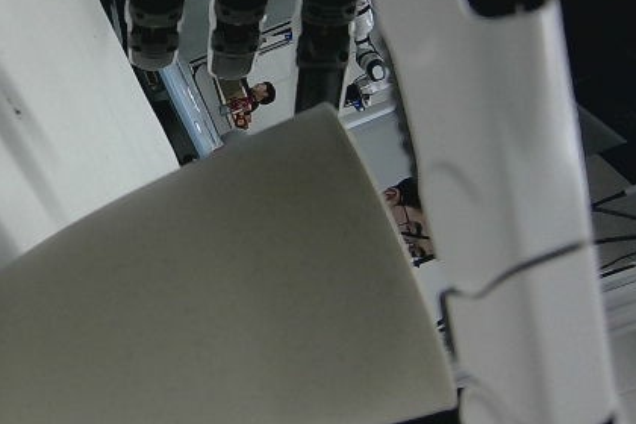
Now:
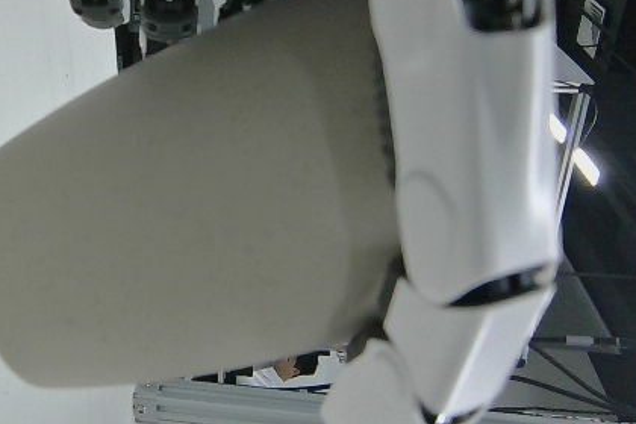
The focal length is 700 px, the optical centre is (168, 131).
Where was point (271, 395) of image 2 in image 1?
hidden
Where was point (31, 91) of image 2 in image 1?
hidden
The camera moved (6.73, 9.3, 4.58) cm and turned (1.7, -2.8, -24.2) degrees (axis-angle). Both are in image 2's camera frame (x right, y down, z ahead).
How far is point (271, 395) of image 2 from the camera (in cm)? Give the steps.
In image 1: hidden, so can't triangulate
Depth by eye ≈ 71.6 cm
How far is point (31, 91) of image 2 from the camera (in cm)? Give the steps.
In image 1: hidden, so can't triangulate
Depth by eye ≈ 40.9 cm
